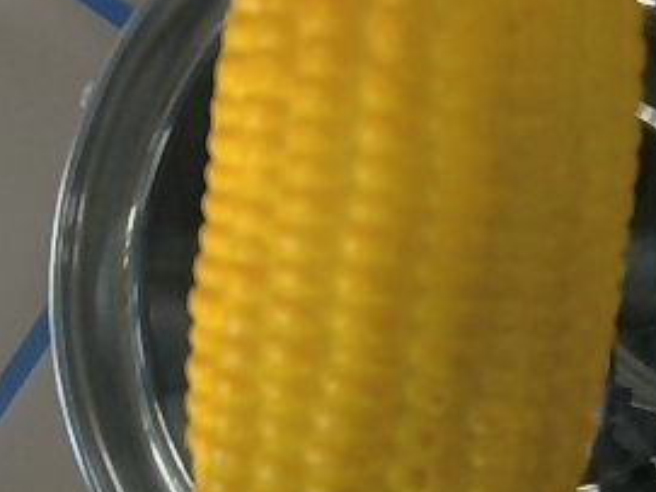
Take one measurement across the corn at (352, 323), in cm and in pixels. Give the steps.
Real size: about 5.1 cm
Edge pixels: (189, 304), (608, 353)
Size in pixels = sqrt((608 - 189)^2 + (353 - 304)^2) = 422 px
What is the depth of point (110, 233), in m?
0.31
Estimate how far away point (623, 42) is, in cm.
13.3
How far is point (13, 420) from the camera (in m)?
0.45
